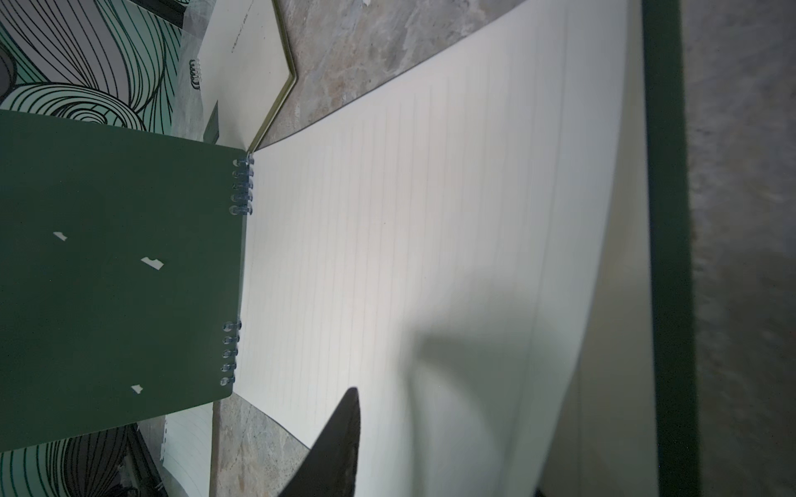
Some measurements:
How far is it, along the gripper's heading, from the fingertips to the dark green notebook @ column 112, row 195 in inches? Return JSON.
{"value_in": 4.5}
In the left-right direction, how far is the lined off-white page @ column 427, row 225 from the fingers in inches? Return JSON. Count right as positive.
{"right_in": 0.3}
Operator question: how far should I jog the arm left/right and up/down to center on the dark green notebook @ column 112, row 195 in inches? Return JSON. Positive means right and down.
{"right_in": -7.7, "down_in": -1.3}
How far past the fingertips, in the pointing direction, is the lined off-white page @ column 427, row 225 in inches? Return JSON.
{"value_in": 1.6}
